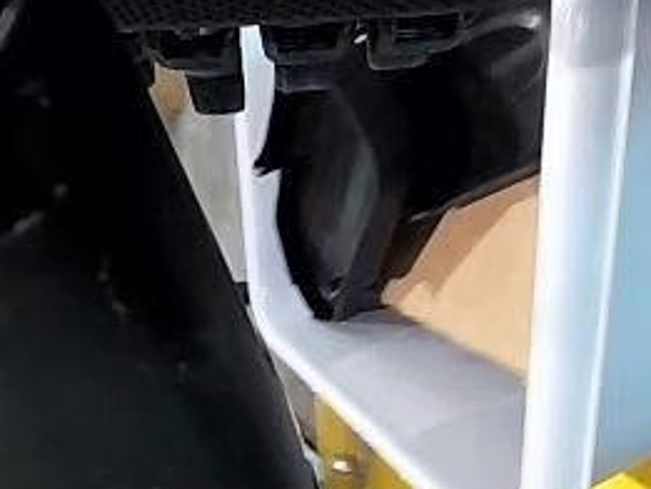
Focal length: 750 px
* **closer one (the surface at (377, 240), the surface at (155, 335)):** the surface at (155, 335)
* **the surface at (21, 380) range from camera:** 6.1 centimetres
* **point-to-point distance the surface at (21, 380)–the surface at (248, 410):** 2.2 centimetres
